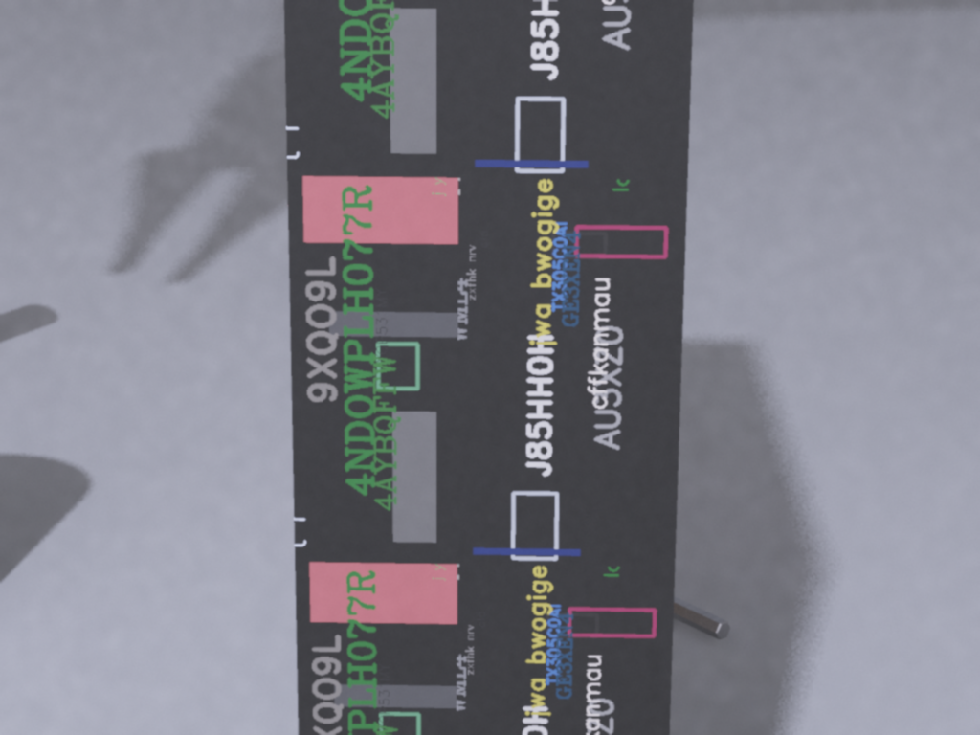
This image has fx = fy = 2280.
### What depth would a depth sensor at the camera report for the point at (289, 584)?
1: 139.4 centimetres
2: 66.4 centimetres
3: 292.9 centimetres
2: 66.4 centimetres

### how far away is the point at (684, 635) from the point at (140, 483)
1: 12.5 centimetres
2: 20.7 centimetres
2: 20.7 centimetres

### So how far away from us is the point at (684, 635) in this picture?
1: 27.6 centimetres
2: 63.0 centimetres
3: 95.2 centimetres
4: 41.7 centimetres
2: 63.0 centimetres

